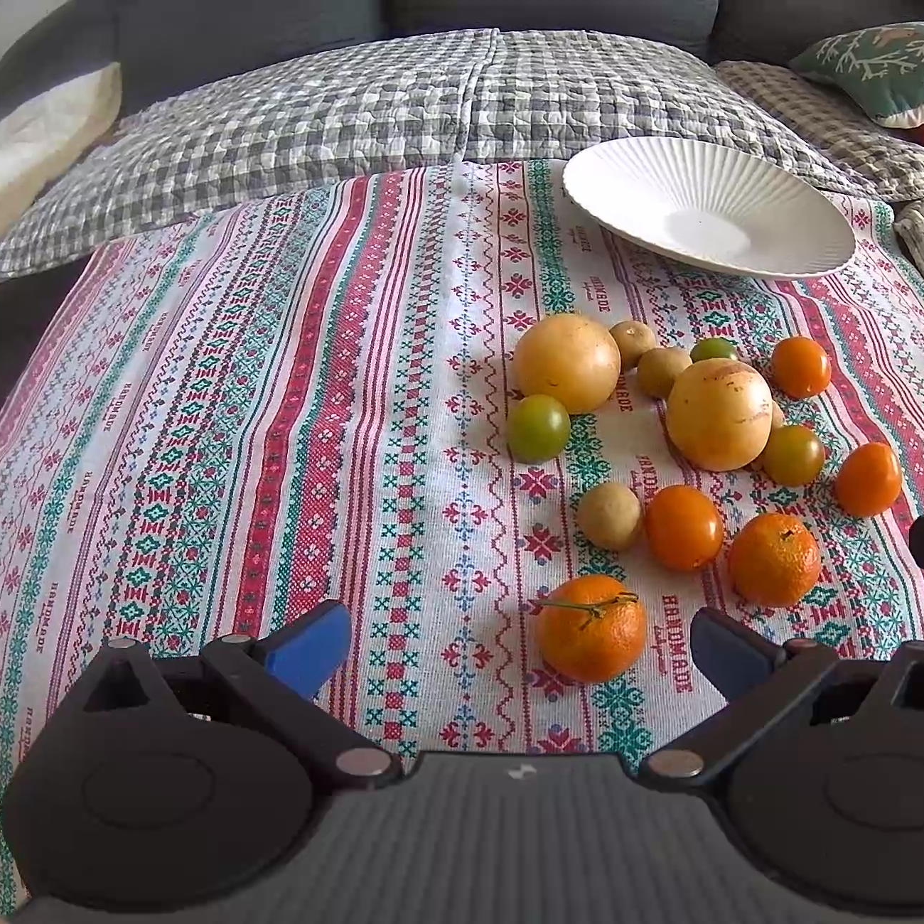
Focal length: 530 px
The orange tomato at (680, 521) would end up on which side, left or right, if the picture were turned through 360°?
Right
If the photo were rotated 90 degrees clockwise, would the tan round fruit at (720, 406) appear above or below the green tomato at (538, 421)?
Below
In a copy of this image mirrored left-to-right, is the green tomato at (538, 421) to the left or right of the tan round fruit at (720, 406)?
Right
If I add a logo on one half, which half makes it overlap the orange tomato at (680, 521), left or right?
Right
